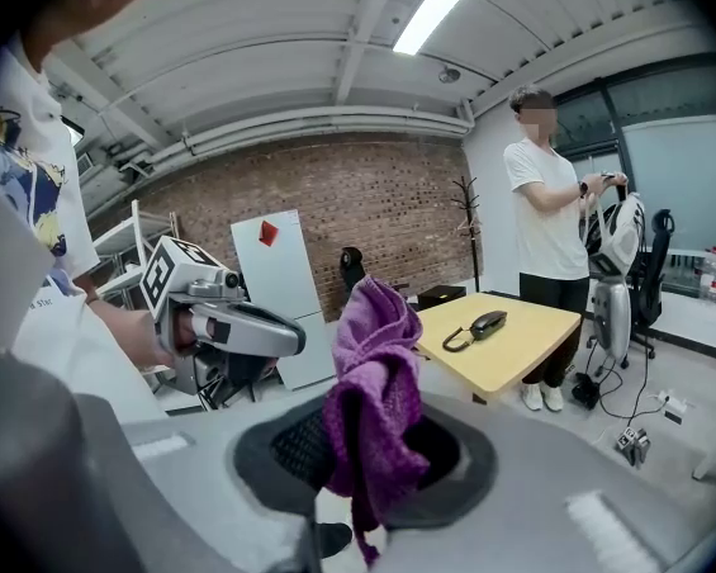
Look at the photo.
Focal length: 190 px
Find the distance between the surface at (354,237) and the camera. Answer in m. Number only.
2.19
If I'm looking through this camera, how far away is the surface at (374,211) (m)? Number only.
2.21
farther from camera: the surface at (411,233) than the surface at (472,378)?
yep
